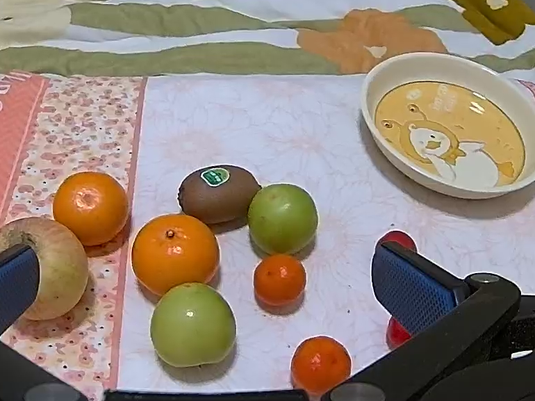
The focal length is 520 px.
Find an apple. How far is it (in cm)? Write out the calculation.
Position in the image: (192, 329)
Opposite edges: (150, 324), (235, 324)
Size in the image = 235 - 150 = 85 px
Actual size: about 5.3 cm
Distance from the camera = focal length * actual size / size in the image = 520 * 5.3 / 85 = 32.4 cm
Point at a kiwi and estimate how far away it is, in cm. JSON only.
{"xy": [215, 194], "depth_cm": 39.2}
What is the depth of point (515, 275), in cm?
36.1
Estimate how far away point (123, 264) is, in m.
0.39
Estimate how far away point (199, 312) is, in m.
0.30
